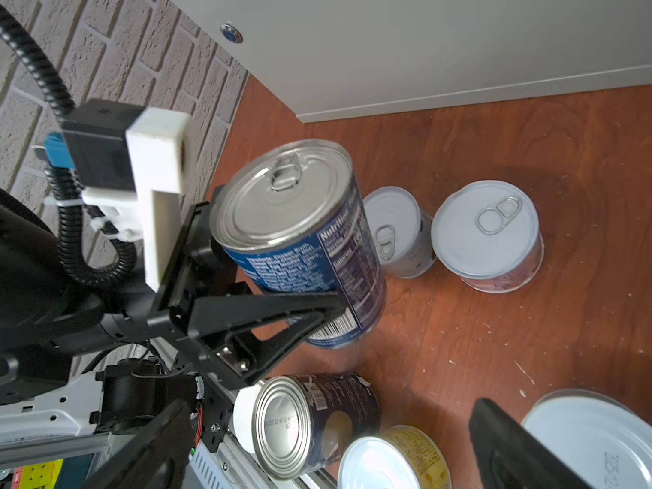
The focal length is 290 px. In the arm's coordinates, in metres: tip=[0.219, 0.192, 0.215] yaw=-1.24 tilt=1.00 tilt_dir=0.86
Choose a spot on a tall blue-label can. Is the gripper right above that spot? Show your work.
Tall blue-label can: pixel (288, 218)
Where the gripper would land: (476, 380)
Error right in the image ~ -0.032 m
Error up in the image ~ 0.080 m
Image right, in the arm's axes = (cos(yaw), sin(yaw)) = (cos(-1.24), sin(-1.24)) = (0.325, -0.946)
Image up, in the arm's axes = (-sin(yaw), cos(yaw)) = (0.946, 0.325)
Move = error right * image right + error up * image up = -0.032 * (0.325, -0.946) + 0.080 * (0.946, 0.325) = (0.065, 0.056) m
New position = tip + move = (0.219, 0.192) + (0.065, 0.056) = (0.284, 0.248) m
Length of the move = sqrt(0.065**2 + 0.056**2) = 0.086 m
Lined up (within 0.02 m)? 0.086 >= 0.02, so no
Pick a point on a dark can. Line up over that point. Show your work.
Dark can: pixel (313, 412)
Where the gripper would land: (476, 380)
Error right in the image ~ -0.101 m
Error up in the image ~ -0.019 m
Image right, in the arm's axes = (cos(yaw), sin(yaw)) = (cos(-1.24), sin(-1.24)) = (0.325, -0.946)
Image up, in the arm's axes = (-sin(yaw), cos(yaw)) = (0.946, 0.325)
Move = error right * image right + error up * image up = -0.101 * (0.325, -0.946) + (-0.019) * (0.946, 0.325) = (-0.051, 0.089) m
New position = tip + move = (0.219, 0.192) + (-0.051, 0.089) = (0.168, 0.281) m
Length of the move = sqrt((-0.051)**2 + 0.089**2) = 0.103 m
Lined up already (within 0.02 m)? 0.103 >= 0.02, so no
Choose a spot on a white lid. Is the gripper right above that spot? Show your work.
White lid: pixel (390, 206)
Where the gripper would land: (476, 380)
Error right in the image ~ -0.040 m
Error up in the image ~ 0.148 m
Image right, in the arm's axes = (cos(yaw), sin(yaw)) = (cos(-1.24), sin(-1.24)) = (0.325, -0.946)
Image up, in the arm's axes = (-sin(yaw), cos(yaw)) = (0.946, 0.325)
Move = error right * image right + error up * image up = -0.040 * (0.325, -0.946) + 0.148 * (0.946, 0.325) = (0.127, 0.086) m
New position = tip + move = (0.219, 0.192) + (0.127, 0.086) = (0.346, 0.278) m
Length of the move = sqrt(0.127**2 + 0.086**2) = 0.153 m
Lined up (within 0.02 m)? 0.153 >= 0.02, so no
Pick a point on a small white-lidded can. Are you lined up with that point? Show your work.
Small white-lidded can: pixel (488, 243)
Where the gripper would land: (476, 380)
Error right in the image ~ 0.036 m
Error up in the image ~ 0.093 m
Image right, in the arm's axes = (cos(yaw), sin(yaw)) = (cos(-1.24), sin(-1.24)) = (0.325, -0.946)
Image up, in the arm's axes = (-sin(yaw), cos(yaw)) = (0.946, 0.325)
Move = error right * image right + error up * image up = 0.036 * (0.325, -0.946) + 0.093 * (0.946, 0.325) = (0.100, -0.004) m
New position = tip + move = (0.219, 0.192) + (0.100, -0.004) = (0.319, 0.188) m
Length of the move = sqrt(0.100**2 + (-0.004)**2) = 0.100 m
Lined up (within 0.02 m)? 0.100 >= 0.02, so no
